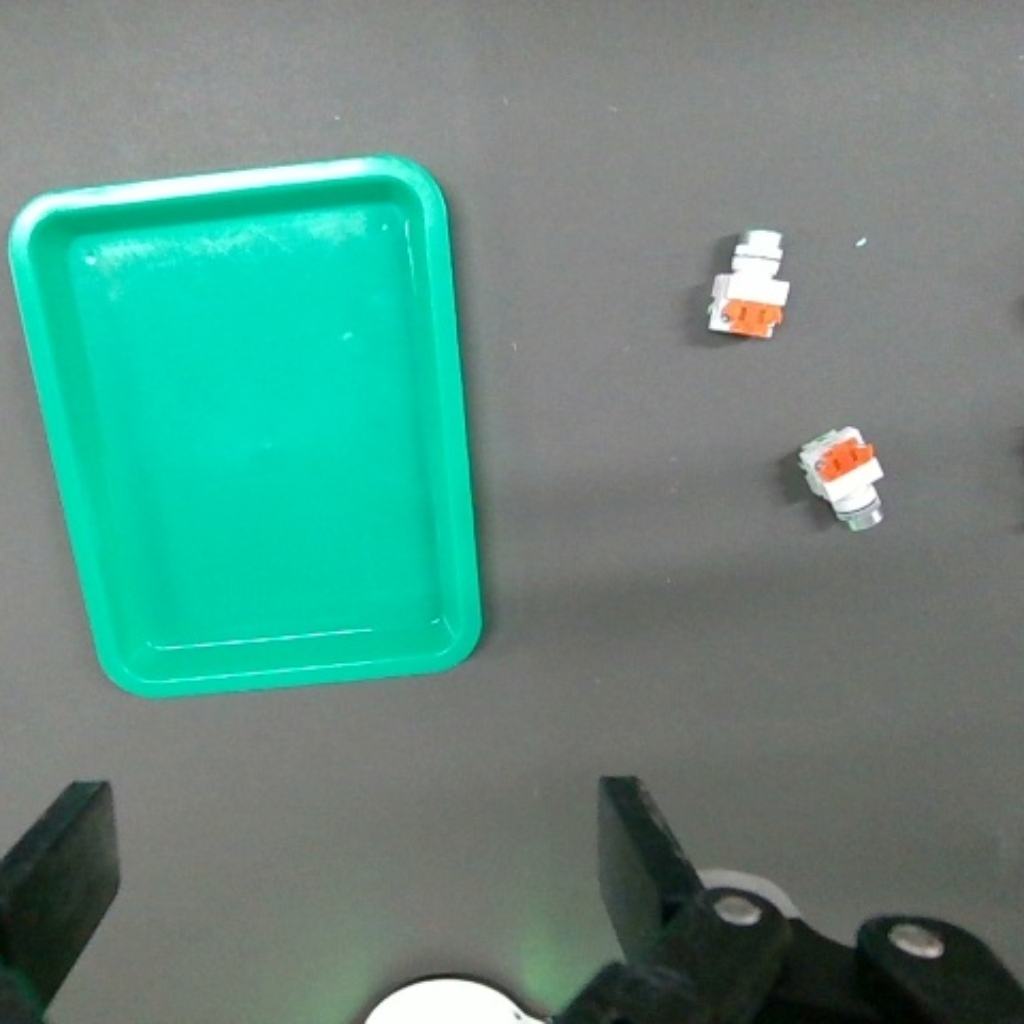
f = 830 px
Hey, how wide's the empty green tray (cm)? 26.2
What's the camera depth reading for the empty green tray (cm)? 54.8
